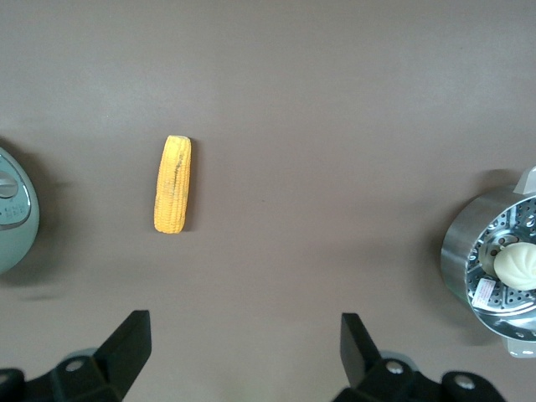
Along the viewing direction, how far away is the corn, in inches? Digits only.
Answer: 19.2
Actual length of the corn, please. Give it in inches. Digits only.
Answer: 6.0
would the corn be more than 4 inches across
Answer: No.
